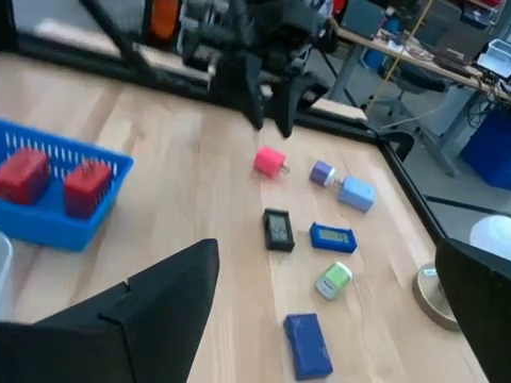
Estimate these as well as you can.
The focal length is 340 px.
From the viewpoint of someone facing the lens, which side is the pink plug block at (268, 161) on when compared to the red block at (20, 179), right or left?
left

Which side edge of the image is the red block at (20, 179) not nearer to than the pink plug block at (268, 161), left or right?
right

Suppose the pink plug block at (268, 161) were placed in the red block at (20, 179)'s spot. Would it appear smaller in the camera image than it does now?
no

